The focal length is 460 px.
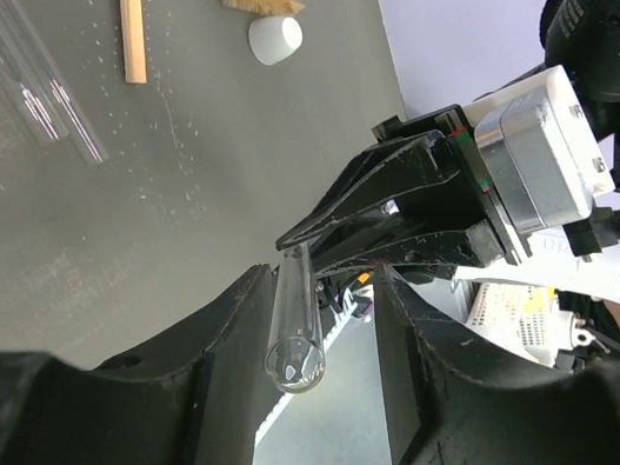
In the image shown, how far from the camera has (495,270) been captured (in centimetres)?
44.5

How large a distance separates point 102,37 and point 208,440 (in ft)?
1.092

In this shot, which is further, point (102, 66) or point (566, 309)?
point (566, 309)

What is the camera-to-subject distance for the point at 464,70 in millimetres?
686

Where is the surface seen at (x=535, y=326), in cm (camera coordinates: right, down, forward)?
(52.1, 21.7, 105.3)

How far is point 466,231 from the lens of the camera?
20.6cm

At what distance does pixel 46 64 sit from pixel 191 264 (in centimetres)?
18.1

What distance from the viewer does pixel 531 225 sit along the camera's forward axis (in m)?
0.156

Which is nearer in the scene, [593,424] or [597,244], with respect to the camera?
[593,424]

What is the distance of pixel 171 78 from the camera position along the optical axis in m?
0.369

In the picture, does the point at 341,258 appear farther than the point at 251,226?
No

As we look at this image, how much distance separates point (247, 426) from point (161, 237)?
0.285m

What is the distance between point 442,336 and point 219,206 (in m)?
0.344

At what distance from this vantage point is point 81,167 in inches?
12.39

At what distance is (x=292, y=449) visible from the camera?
1.610 feet

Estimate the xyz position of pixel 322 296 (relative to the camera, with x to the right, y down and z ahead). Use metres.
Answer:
(0.015, 0.071, 0.519)

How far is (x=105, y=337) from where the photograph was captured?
1.089 ft

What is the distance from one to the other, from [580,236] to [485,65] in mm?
595

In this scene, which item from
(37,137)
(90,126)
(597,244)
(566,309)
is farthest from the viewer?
(566,309)

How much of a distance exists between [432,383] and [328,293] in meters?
0.454

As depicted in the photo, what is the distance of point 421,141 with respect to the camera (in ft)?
0.657

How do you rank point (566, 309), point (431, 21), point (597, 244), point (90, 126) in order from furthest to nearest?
point (566, 309)
point (431, 21)
point (90, 126)
point (597, 244)

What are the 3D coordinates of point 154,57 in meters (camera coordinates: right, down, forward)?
(-0.122, -0.138, 0.357)
